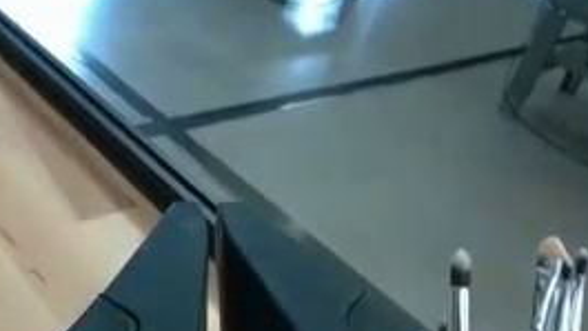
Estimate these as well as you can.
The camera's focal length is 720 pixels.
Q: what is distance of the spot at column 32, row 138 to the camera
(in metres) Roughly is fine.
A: I'd estimate 0.43 metres.
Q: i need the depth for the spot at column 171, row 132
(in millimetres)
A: That's 2134 millimetres.
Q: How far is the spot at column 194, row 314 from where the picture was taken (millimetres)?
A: I'd estimate 71 millimetres.
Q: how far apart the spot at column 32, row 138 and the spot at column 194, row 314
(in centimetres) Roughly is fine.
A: The distance is about 39 centimetres.
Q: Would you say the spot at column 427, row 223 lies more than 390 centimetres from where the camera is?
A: no
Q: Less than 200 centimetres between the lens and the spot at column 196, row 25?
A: no
